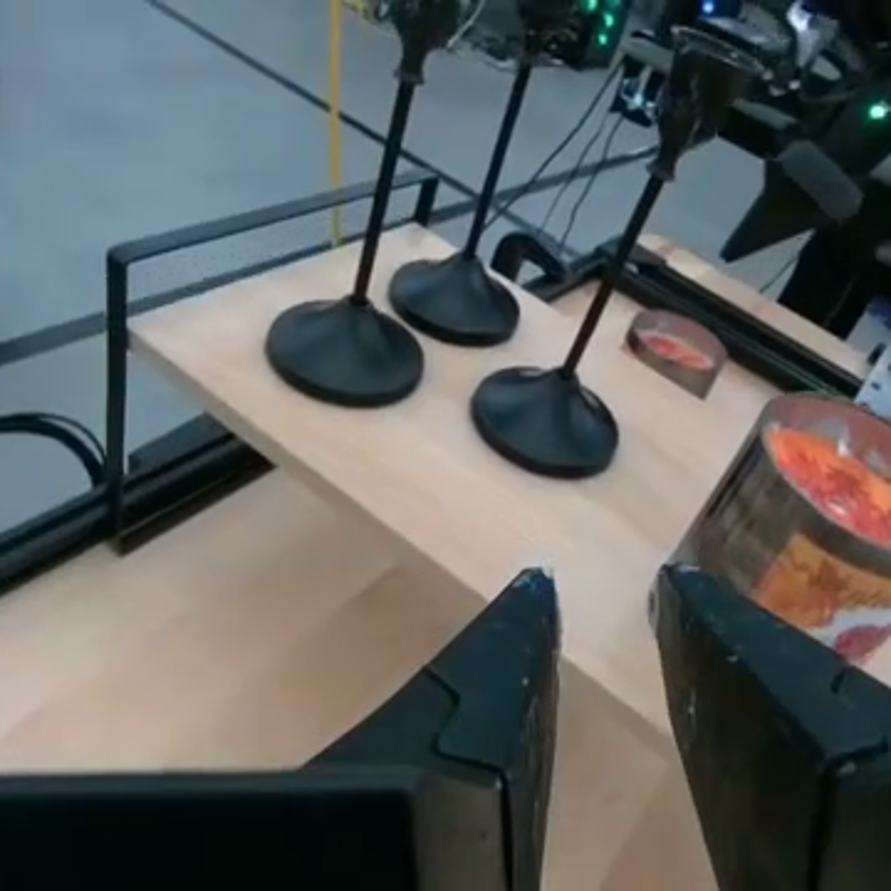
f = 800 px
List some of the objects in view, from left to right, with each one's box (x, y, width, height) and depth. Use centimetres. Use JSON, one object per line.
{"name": "black candlestick holder", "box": [265, 0, 195, 408], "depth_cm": 33.4}
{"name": "black candlestick holder", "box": [389, 0, 183, 346], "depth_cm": 39.1}
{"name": "black candlestick holder", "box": [470, 27, 292, 453], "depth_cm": 34.3}

